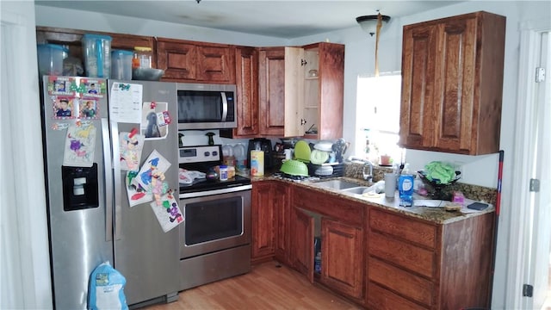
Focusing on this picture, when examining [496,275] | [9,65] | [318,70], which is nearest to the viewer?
[9,65]

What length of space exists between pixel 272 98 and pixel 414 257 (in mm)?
1985

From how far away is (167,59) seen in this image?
135 inches

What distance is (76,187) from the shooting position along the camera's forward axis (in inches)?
105

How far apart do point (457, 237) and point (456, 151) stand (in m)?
0.55

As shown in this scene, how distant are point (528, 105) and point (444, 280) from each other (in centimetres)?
121

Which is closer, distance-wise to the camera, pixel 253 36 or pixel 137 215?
pixel 137 215

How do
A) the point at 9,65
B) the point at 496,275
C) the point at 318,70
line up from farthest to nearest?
the point at 318,70
the point at 496,275
the point at 9,65

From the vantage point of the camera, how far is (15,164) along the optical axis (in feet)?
7.87

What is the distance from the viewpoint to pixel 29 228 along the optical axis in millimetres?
2457

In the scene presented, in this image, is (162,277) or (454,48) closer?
(454,48)

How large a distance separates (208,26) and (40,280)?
101 inches

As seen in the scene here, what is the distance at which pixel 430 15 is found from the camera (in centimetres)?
307

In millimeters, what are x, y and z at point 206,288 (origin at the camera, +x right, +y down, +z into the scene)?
(-576, 1113, 3357)

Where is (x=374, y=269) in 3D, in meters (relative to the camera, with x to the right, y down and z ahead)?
(0.70, 0.80, 2.84)

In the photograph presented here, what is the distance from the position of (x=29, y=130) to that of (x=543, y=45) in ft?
10.5

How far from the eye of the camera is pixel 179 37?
378 centimetres

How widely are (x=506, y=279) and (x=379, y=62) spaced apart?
6.29 ft

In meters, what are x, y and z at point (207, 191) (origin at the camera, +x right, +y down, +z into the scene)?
(-0.55, 0.30, 3.31)

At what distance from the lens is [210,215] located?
3.36 metres

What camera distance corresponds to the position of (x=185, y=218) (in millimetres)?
3213

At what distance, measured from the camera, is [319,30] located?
13.0 feet
